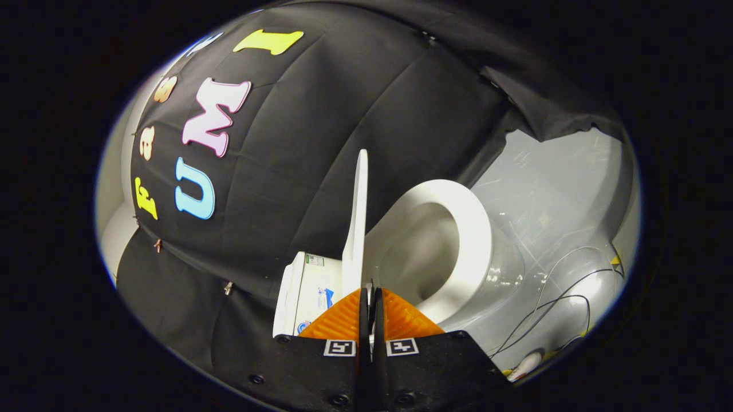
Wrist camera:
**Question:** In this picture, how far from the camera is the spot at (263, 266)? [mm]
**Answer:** Roughly 925 millimeters.

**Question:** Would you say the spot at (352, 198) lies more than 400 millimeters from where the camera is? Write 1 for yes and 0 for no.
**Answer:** 1

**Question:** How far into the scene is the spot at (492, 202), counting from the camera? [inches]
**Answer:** Roughly 26.2 inches.

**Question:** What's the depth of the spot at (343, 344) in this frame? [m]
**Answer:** Roughly 0.065 meters.

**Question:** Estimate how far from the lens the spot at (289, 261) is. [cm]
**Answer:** Roughly 92.7 centimeters.

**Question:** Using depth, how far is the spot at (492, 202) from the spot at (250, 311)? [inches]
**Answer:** Roughly 63.3 inches.

